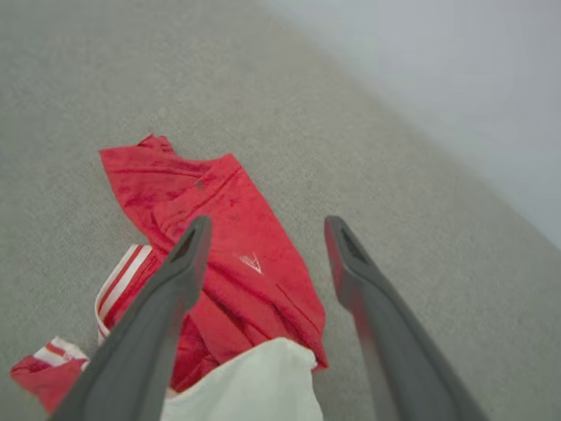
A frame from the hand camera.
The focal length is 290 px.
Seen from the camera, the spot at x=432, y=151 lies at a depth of 14.4 in.
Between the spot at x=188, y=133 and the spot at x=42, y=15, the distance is 8.9 in.
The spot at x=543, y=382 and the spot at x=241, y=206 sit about 13.2 in from each other.
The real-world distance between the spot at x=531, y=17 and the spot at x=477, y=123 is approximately 6.4 in.
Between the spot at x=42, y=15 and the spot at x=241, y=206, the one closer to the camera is the spot at x=241, y=206.
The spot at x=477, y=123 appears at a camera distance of 19.4 in.
